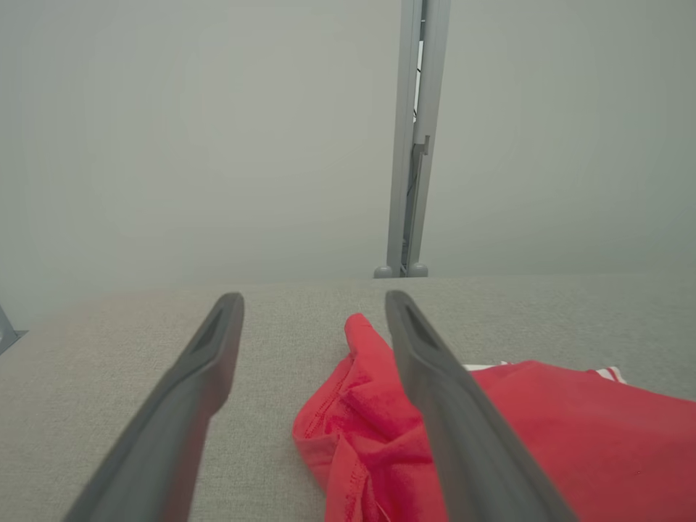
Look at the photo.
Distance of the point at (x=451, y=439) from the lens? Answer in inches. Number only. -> 2.6
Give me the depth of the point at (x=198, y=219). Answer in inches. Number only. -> 28.1
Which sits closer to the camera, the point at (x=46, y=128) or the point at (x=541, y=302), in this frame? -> point at (x=541, y=302)
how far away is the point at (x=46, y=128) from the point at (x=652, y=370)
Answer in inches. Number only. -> 37.3
